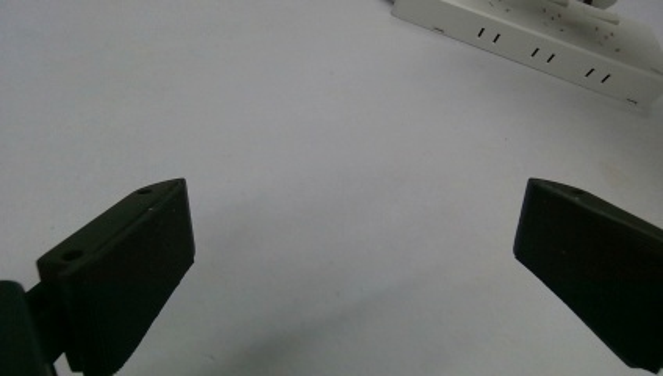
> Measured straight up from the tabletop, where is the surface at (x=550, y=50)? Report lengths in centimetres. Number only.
1.5
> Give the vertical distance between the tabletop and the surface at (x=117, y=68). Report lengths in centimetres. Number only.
0.0
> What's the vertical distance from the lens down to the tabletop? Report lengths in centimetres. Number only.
13.9
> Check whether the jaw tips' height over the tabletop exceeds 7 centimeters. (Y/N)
N
